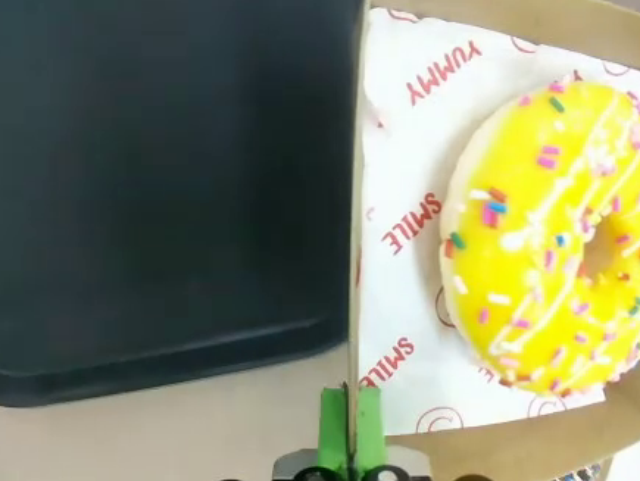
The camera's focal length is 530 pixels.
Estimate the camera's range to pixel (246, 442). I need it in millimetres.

299 mm

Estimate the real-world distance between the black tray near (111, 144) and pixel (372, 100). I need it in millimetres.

151 mm

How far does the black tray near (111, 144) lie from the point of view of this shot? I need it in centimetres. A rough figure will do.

24 cm

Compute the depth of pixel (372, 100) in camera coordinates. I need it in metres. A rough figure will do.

0.14 m

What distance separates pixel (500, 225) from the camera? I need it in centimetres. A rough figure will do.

12 cm

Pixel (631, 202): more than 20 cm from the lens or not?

No

